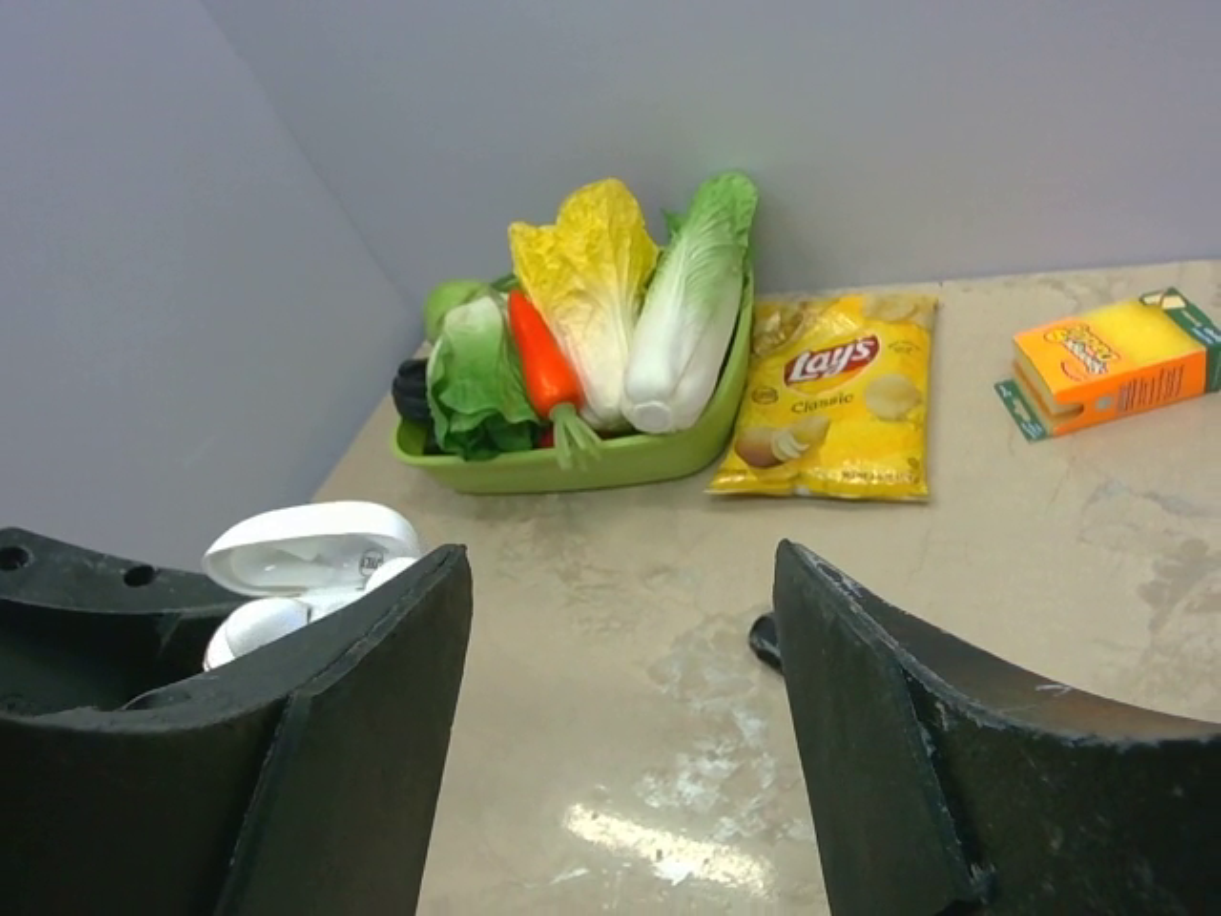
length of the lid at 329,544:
51 mm
